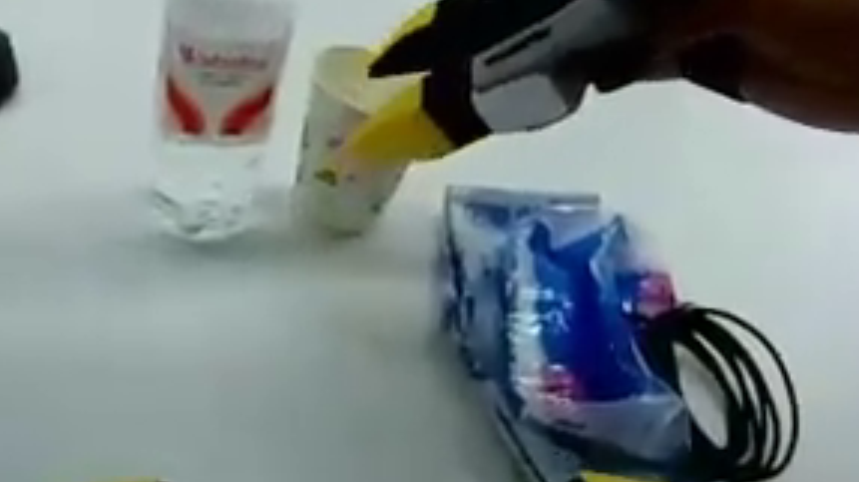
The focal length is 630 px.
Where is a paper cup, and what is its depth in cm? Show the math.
Location: (342, 196)
Opposite edges: (341, 235), (367, 51)
Size in the image = √((367 - 341)² + (235 - 51)²) = 186 px
Actual size ≈ 9.9 cm
Depth = focal length · actual size / size in the image = 630 · 9.9 / 186 = 33.5 cm
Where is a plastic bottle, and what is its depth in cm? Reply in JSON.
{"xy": [231, 1], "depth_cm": 23.4}
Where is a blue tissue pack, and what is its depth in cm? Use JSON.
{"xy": [549, 285], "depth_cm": 31.3}
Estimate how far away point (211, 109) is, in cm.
25.7
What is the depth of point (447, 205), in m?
0.359
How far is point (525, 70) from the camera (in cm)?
21.2
